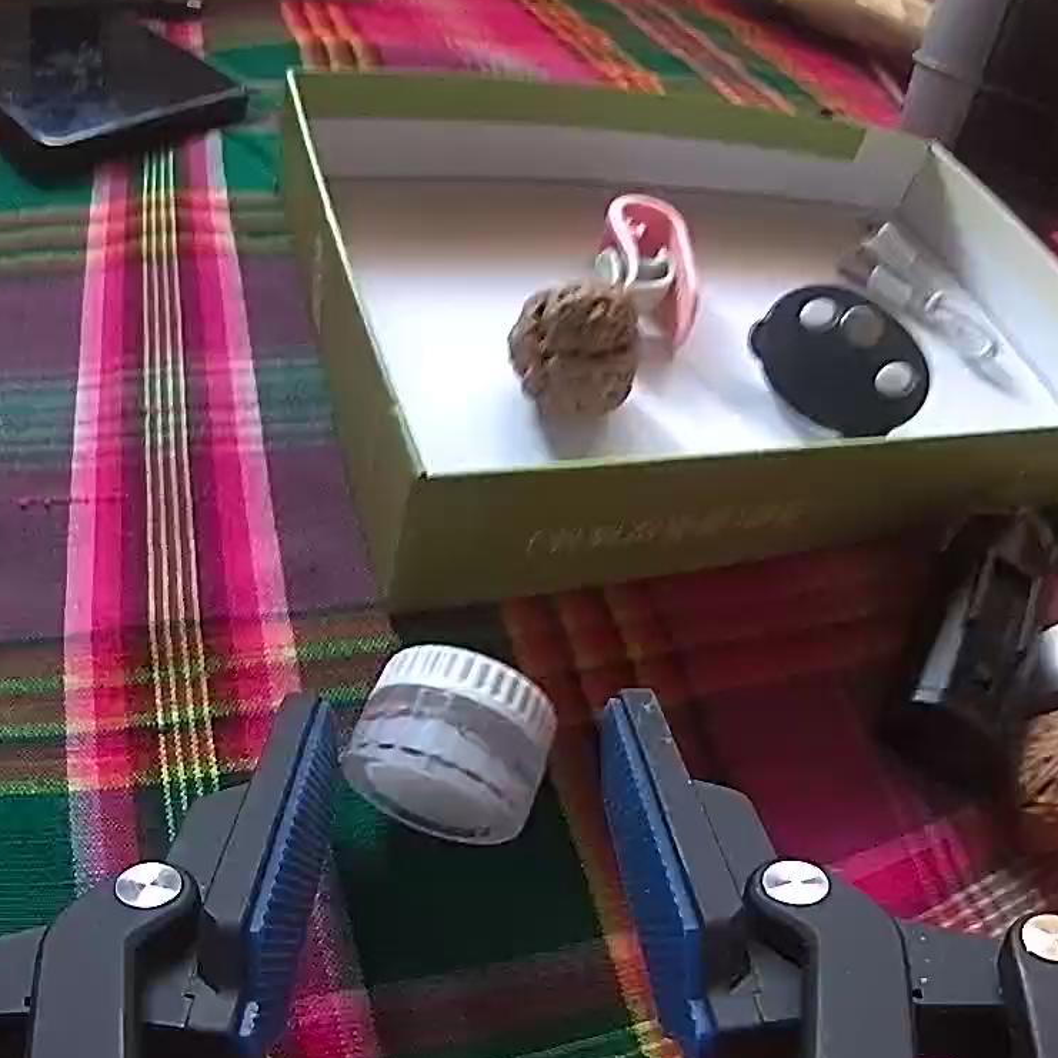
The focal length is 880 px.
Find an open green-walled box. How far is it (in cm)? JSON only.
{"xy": [754, 510], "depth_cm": 15.6}
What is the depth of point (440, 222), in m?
0.234
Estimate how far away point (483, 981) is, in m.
0.113
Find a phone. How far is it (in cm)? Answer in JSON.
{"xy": [83, 89], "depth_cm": 24.4}
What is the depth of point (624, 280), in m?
0.206
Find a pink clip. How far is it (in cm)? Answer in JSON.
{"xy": [657, 249], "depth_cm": 22.5}
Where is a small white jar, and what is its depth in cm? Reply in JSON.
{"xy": [450, 741], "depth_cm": 11.2}
